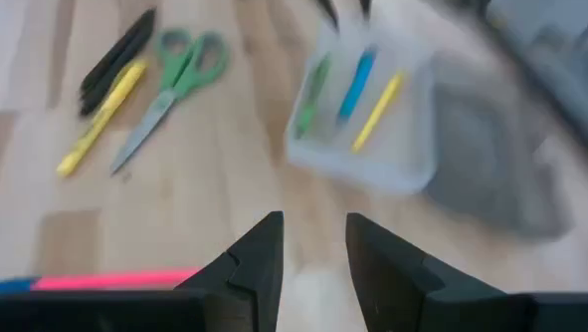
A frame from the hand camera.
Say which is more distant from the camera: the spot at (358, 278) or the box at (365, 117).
box at (365, 117)
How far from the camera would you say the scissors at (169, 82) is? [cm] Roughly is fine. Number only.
31
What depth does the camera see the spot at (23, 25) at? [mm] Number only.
322
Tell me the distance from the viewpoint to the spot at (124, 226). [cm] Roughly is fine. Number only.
24
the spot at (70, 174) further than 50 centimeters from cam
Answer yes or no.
no
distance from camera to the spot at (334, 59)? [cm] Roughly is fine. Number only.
39
